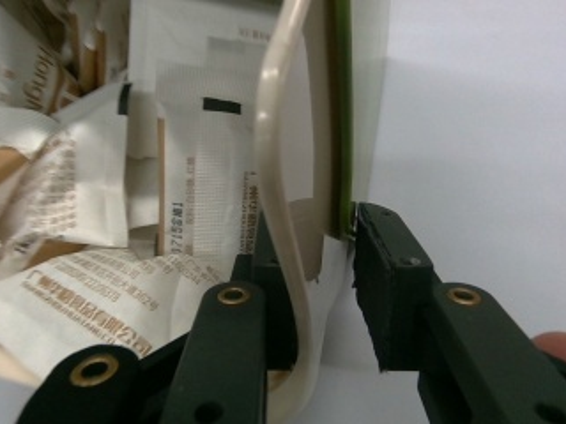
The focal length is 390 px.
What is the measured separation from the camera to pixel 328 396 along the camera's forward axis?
0.405 ft

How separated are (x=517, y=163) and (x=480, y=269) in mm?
54

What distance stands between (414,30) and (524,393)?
218mm

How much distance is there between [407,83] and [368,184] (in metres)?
0.069

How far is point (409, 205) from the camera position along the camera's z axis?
156mm

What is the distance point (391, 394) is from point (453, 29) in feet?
0.641

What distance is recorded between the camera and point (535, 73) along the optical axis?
0.184m

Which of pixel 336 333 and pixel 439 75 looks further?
pixel 439 75

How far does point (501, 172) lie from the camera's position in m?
0.157

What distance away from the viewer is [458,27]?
8.37 inches

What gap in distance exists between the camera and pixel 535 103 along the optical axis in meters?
0.174

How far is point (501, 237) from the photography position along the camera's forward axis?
14.2 cm

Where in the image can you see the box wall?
(282,177)

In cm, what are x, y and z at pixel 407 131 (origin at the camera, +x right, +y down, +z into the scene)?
(5.8, -3.8, 17.8)

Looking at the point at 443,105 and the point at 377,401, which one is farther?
the point at 443,105

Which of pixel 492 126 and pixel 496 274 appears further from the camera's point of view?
pixel 492 126

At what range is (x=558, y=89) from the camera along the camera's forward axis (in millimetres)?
176

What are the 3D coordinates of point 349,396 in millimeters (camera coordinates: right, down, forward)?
(21, 59, 122)
